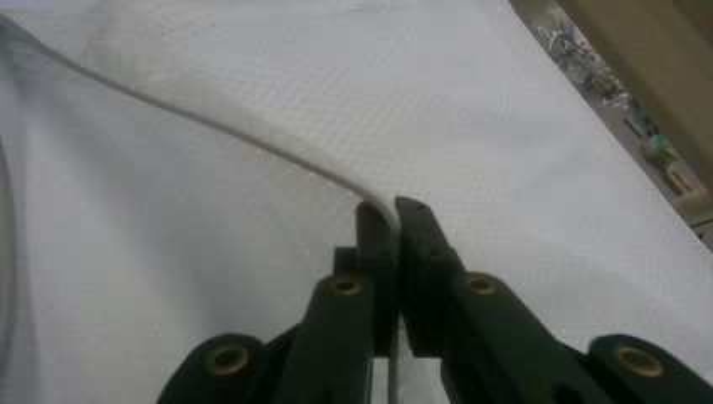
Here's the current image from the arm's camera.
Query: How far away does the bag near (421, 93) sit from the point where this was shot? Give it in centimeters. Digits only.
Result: 26.9
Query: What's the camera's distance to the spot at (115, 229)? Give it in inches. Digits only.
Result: 6.0
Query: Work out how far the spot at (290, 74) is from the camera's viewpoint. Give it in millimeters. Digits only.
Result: 224
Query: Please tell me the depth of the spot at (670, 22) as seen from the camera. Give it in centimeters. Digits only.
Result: 165.0
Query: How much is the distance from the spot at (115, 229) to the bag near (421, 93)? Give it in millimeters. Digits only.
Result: 210
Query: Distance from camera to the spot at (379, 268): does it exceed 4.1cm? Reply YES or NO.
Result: YES
